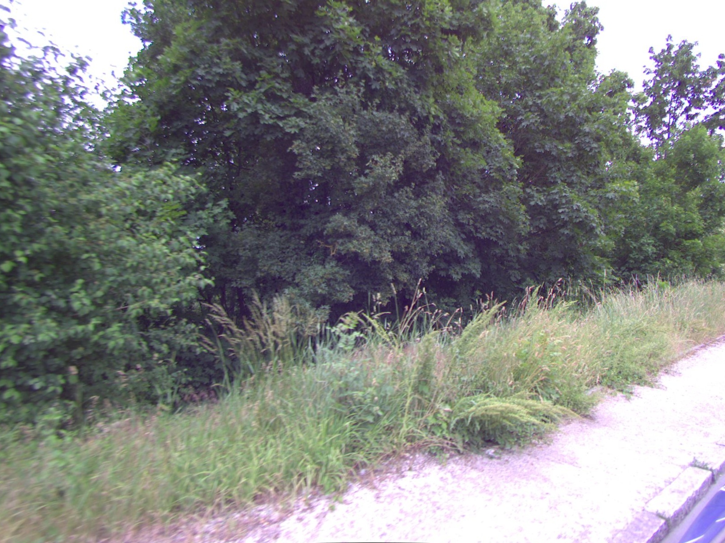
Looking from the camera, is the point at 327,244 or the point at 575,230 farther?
the point at 575,230

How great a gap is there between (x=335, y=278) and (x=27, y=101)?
4.53 m

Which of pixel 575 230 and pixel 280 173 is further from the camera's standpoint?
pixel 575 230

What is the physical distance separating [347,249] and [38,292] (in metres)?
3.86

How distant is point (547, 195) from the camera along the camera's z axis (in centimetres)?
1138

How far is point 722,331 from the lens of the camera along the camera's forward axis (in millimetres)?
9394

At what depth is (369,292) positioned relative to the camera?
885 centimetres

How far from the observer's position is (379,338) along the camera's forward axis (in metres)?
10.7

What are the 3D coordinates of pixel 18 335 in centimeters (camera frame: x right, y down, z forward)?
(-246, 44, 328)

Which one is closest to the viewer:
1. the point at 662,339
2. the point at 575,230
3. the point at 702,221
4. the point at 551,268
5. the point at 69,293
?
the point at 69,293

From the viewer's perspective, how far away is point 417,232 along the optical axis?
7.72m

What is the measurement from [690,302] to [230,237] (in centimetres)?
973

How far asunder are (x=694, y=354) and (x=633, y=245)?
13907 mm

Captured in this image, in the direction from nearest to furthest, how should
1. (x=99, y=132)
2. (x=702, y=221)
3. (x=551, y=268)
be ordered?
(x=99, y=132)
(x=551, y=268)
(x=702, y=221)

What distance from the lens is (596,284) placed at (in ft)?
54.0

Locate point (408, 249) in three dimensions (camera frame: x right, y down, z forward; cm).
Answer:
(78, -36, 759)

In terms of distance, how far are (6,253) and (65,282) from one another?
0.42 m

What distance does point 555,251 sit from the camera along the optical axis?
11.4 meters

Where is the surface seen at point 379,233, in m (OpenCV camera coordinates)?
(0.27, -0.58, 7.10)

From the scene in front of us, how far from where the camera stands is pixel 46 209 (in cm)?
347

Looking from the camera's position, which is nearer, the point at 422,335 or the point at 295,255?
the point at 295,255

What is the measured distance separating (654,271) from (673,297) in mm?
9414

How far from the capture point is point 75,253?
11.7ft
